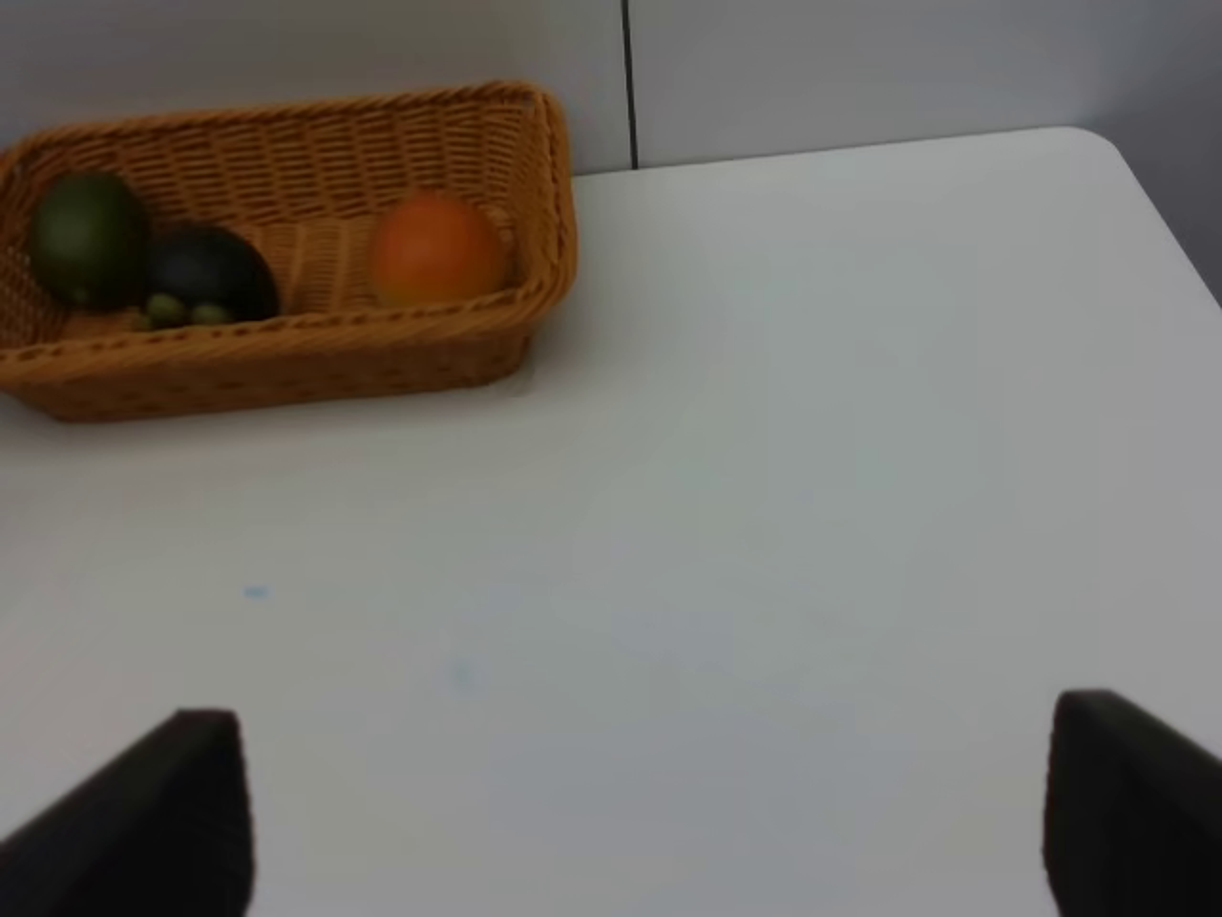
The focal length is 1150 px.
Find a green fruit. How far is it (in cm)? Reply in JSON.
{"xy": [90, 224], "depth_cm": 56.5}
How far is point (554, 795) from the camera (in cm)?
40.4
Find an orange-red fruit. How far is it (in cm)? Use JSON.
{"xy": [440, 253], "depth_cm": 54.1}
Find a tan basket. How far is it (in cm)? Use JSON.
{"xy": [298, 176], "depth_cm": 62.9}
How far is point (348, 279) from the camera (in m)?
0.60
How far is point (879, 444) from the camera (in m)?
0.51
